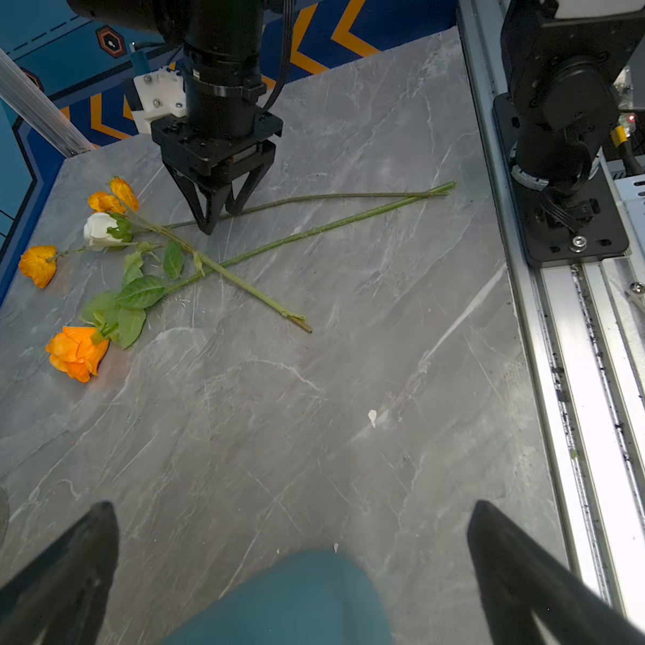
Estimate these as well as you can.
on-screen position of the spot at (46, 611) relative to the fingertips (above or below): below
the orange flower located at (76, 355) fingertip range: 15.9 inches
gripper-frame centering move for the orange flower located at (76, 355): left: 9.6 inches; down: 5.3 inches
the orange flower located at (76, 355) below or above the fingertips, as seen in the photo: above
